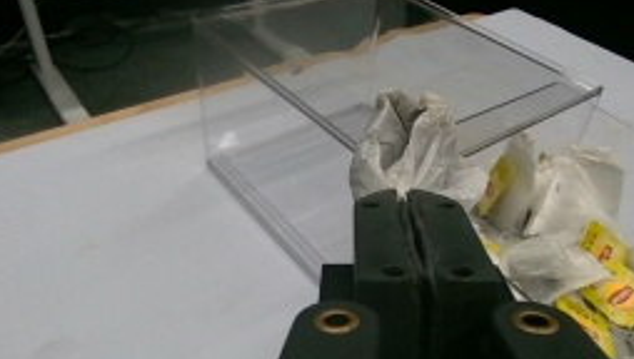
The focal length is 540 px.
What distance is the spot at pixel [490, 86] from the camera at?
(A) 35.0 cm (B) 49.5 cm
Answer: A
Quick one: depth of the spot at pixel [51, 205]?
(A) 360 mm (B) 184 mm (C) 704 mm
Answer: A
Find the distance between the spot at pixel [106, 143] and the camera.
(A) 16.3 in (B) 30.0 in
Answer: A
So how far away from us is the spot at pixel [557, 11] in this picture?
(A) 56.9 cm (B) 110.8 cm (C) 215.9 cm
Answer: B
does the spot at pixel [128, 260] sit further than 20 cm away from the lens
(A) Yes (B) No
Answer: A
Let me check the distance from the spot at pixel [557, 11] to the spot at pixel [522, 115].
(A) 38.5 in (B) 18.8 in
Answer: A
